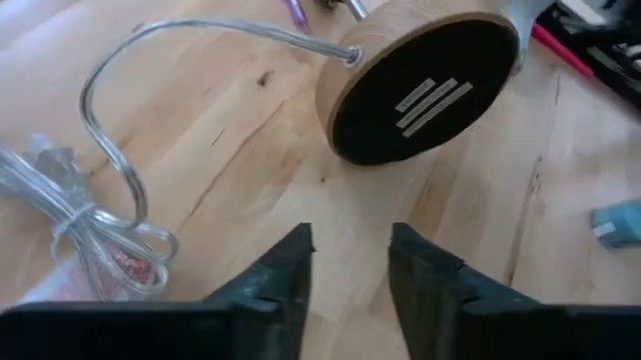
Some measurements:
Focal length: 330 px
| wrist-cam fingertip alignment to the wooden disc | Right by 4.4 cm, up by 3.2 cm |
